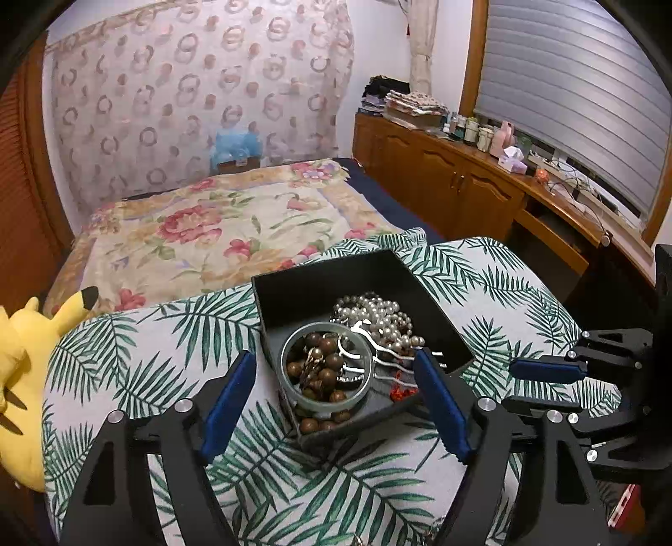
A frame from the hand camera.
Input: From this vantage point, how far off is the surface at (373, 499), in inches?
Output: 5.3 inches
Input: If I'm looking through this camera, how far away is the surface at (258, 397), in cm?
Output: 18.2 centimetres
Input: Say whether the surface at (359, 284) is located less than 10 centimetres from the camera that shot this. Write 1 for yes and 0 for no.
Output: 0
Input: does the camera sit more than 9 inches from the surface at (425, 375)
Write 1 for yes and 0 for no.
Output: 0
